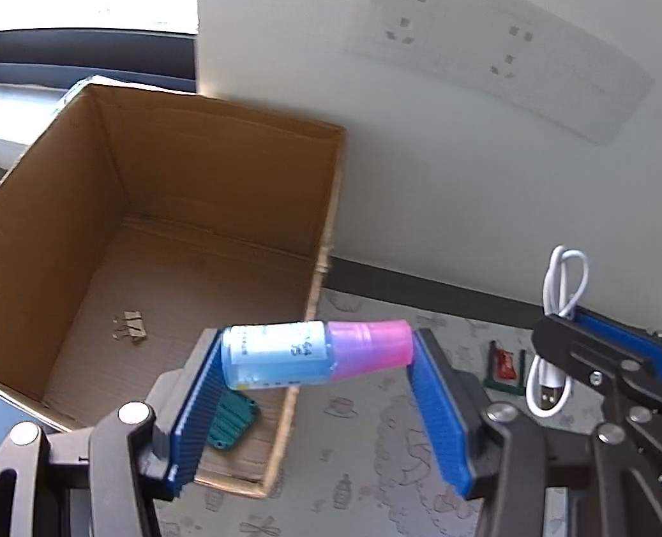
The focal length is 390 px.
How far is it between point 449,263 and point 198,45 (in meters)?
0.374

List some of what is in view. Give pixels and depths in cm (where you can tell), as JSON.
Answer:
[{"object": "cable", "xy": [556, 291]}, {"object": "small bottle", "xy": [315, 351], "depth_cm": 11.5}, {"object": "open cardboard box", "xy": [207, 145], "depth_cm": 35.5}]

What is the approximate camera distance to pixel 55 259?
32.8 cm

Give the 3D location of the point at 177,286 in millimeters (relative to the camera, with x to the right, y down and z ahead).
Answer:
(-176, 23, 427)

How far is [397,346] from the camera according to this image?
0.122m

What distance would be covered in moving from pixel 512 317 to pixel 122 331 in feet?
1.627

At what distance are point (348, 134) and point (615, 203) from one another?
296 millimetres

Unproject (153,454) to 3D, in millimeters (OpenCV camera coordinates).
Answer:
(-35, 38, 67)

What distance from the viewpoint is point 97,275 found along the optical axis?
41.3 cm

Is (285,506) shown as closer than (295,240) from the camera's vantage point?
Yes

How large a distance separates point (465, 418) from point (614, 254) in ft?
1.523

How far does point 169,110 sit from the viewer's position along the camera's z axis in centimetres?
32.4

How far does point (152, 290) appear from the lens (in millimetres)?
419

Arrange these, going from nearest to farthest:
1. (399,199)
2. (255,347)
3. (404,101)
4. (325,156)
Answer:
(255,347)
(404,101)
(325,156)
(399,199)

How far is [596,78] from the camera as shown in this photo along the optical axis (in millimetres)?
231

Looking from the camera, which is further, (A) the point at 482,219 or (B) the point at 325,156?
(A) the point at 482,219

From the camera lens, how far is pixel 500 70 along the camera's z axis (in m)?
0.251

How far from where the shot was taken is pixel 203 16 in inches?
10.01
